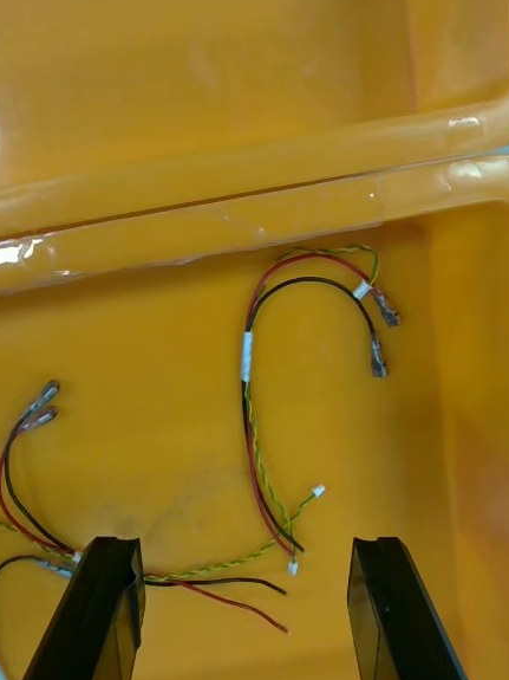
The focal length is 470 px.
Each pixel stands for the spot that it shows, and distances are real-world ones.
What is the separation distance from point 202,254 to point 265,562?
17.8cm

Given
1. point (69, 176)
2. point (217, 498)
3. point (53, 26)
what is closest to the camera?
point (69, 176)

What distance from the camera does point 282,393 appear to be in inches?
9.01

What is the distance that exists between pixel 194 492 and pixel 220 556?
0.131 feet

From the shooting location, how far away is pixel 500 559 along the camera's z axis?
0.700 feet

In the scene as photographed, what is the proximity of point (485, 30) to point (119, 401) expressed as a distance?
0.679 feet

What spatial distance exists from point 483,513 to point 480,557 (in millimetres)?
29

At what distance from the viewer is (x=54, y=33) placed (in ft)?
0.602

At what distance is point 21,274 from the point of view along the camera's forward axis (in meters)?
0.146

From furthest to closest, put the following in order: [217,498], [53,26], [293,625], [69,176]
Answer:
[293,625] → [217,498] → [53,26] → [69,176]

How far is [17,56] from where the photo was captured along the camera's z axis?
18.5cm

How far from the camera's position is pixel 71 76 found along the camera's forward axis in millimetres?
188

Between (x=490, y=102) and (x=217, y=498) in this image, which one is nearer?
(x=490, y=102)

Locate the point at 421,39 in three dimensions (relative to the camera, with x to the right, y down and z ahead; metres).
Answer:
(0.070, -0.126, 0.190)

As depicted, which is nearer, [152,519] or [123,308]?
[123,308]

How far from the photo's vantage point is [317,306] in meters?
0.220

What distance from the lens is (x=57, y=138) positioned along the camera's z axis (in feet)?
0.635

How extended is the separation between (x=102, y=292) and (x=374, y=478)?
16.4 cm

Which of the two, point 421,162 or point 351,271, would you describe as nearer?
point 421,162

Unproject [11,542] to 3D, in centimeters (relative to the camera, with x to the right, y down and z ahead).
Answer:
(-12.4, 10.3, 23.7)

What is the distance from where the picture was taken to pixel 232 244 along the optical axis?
5.84 inches

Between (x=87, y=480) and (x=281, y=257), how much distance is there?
0.476 feet

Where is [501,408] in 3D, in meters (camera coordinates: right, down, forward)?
(0.100, 0.028, 0.191)
